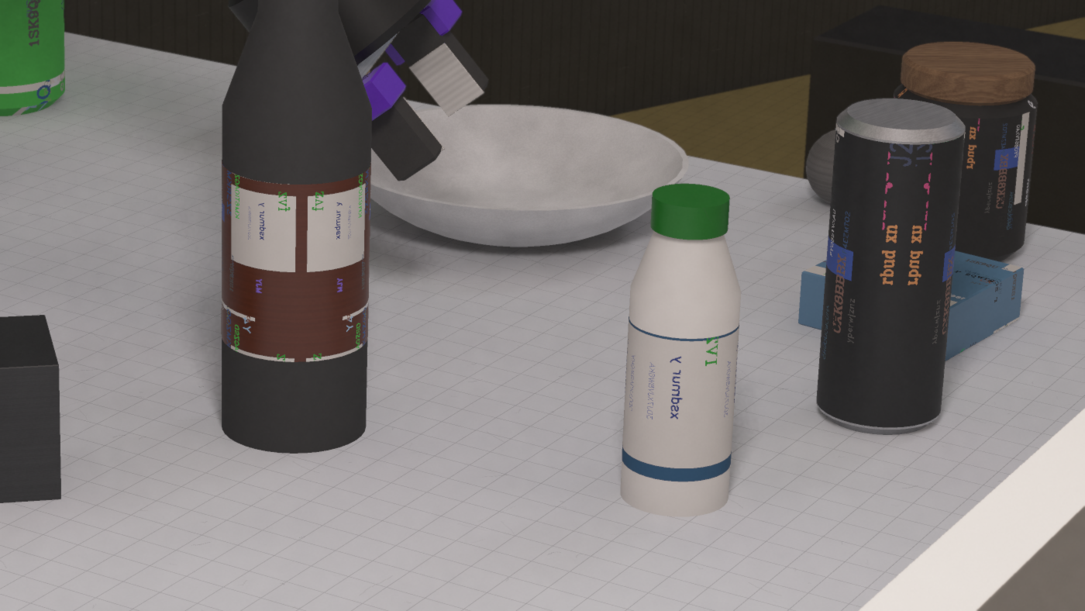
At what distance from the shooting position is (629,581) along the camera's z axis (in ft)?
3.816

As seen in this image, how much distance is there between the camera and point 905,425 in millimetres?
1304

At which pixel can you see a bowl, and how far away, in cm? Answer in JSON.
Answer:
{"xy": [530, 175], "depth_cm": 160.4}

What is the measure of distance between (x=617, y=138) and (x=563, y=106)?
130.11 inches

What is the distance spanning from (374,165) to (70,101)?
0.238 m

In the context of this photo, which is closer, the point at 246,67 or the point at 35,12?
the point at 246,67

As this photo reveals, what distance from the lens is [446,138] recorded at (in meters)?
1.610

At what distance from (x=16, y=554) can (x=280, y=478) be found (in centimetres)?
12.2

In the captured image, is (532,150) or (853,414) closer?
(853,414)

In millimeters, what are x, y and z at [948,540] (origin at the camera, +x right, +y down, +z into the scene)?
(86, 50, 661)

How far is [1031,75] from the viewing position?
58.98 inches

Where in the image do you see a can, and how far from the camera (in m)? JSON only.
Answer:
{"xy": [890, 265], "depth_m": 1.278}

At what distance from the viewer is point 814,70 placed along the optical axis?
11.850 ft

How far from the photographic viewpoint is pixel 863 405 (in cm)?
130.1

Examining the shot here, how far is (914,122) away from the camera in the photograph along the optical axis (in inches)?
50.11

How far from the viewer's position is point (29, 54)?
168.0cm

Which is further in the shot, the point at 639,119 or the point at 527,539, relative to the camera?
the point at 639,119

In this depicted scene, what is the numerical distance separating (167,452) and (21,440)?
0.258ft

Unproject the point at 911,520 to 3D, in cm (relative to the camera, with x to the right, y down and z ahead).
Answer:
(14.5, 8.5, 122.5)
